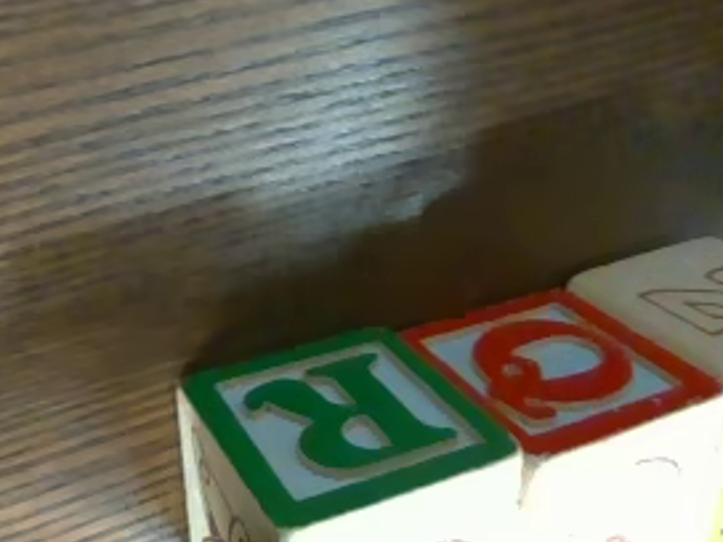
Operator: Does the camera see the surface at 78,389 at a greater distance than the surface at 679,344?
Robot: No.
Operator: Does the camera see the surface at 54,168 at a greater distance than the surface at 652,455?
Robot: No.
Operator: camera to the surface at 325,46 distance pls
Answer in a sentence.
Robot: Its depth is about 9.9 centimeters.
Operator: Please report the distance between the lens and the surface at 604,375. Answer in a sentence.
Robot: I'd say 11.5 centimeters.
Operator: What's the depth to the surface at 386,120? Answer in a sentence.
Robot: The surface at 386,120 sits about 10.8 centimeters away.
Operator: Any idea how far the surface at 652,455 is from the surface at 78,389? Tell me briefly.
Robot: Around 6.9 centimeters.
Operator: How far do you reckon the surface at 386,120 is from the surface at 54,168? Answer in a sentence.
Robot: It's about 4.1 centimeters.
